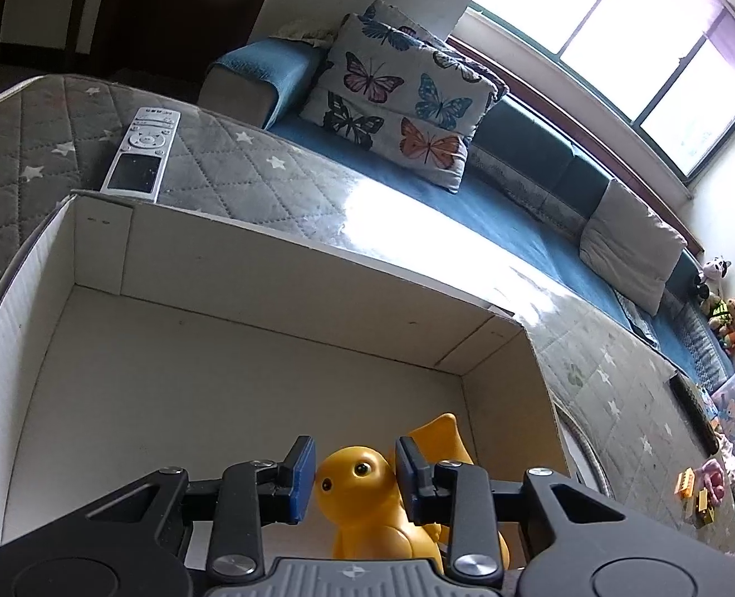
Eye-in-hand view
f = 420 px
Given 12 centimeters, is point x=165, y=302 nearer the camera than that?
Nope.
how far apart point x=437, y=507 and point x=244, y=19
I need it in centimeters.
Approximately 204.6 centimeters.
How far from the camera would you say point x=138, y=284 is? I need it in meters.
Approximately 0.198 meters.
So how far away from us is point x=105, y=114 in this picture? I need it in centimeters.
Approximately 33.2 centimeters.
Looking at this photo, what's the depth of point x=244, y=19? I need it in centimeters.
Approximately 152.4 centimeters.
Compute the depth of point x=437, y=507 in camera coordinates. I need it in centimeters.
Approximately 9.7 centimeters.
